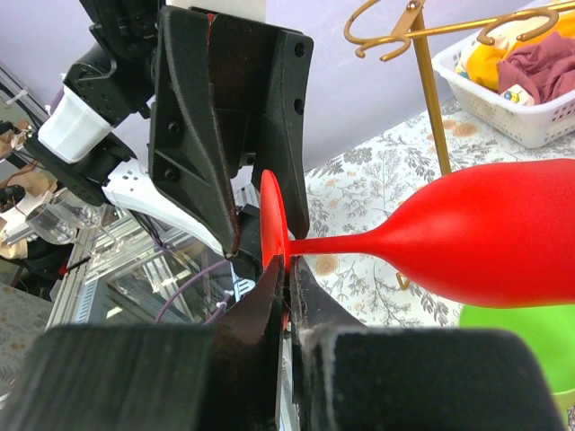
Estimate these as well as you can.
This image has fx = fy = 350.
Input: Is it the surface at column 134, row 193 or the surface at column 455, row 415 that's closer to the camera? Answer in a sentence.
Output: The surface at column 134, row 193 and the surface at column 455, row 415 differ in depth, and the closer of them is the surface at column 455, row 415.
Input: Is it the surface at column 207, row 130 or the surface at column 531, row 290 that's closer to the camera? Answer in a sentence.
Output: The surface at column 207, row 130 and the surface at column 531, row 290 differ in depth, and the closer of them is the surface at column 531, row 290.
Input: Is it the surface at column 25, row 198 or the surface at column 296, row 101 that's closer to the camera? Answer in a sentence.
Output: The surface at column 25, row 198 and the surface at column 296, row 101 differ in depth, and the closer of them is the surface at column 296, row 101.
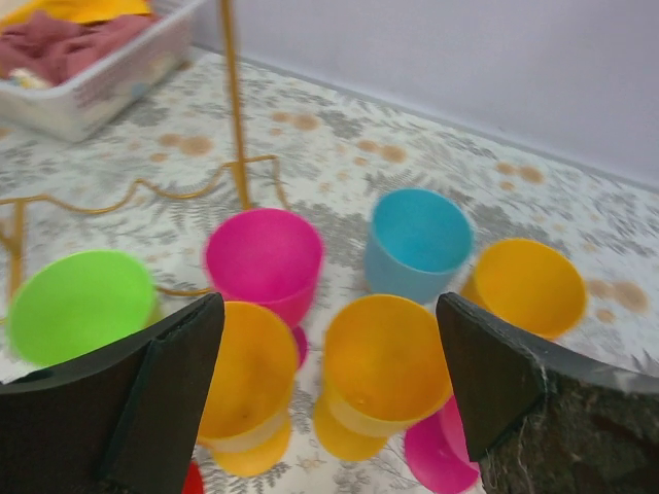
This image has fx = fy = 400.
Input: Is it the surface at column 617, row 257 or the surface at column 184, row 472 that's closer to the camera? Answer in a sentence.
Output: The surface at column 617, row 257 and the surface at column 184, row 472 differ in depth, and the closer of them is the surface at column 184, row 472.
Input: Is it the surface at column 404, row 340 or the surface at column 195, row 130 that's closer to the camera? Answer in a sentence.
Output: The surface at column 404, row 340 and the surface at column 195, row 130 differ in depth, and the closer of them is the surface at column 404, row 340.
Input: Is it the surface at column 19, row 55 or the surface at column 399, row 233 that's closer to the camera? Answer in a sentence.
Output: The surface at column 19, row 55 and the surface at column 399, row 233 differ in depth, and the closer of them is the surface at column 399, row 233.
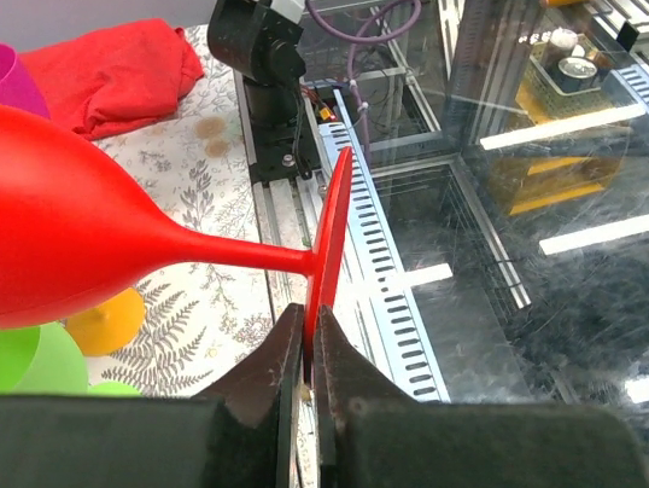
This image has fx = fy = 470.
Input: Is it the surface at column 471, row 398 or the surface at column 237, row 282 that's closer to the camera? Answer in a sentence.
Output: The surface at column 471, row 398 and the surface at column 237, row 282 differ in depth, and the closer of them is the surface at column 471, row 398.
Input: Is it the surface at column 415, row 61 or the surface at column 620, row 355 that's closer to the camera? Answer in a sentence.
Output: The surface at column 415, row 61 and the surface at column 620, row 355 differ in depth, and the closer of them is the surface at column 620, row 355.
